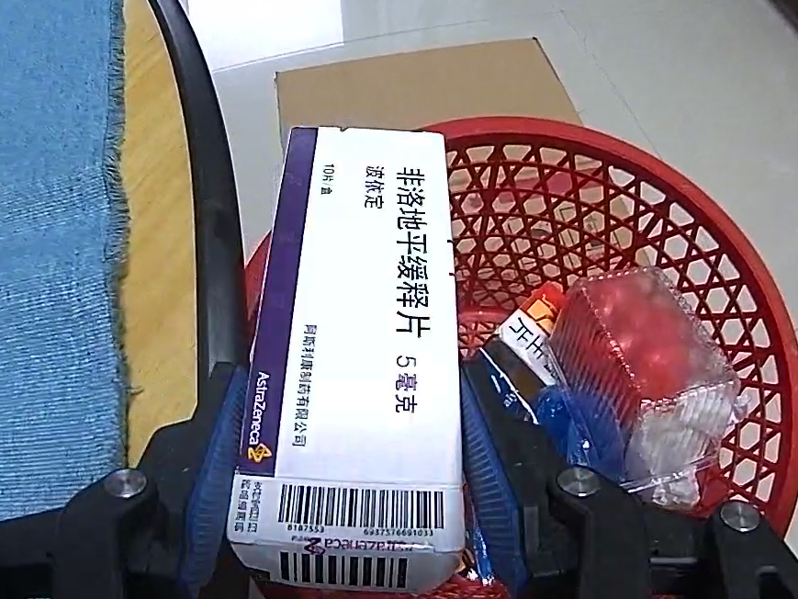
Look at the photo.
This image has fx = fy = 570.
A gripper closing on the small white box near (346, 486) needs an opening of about 4.4 cm.
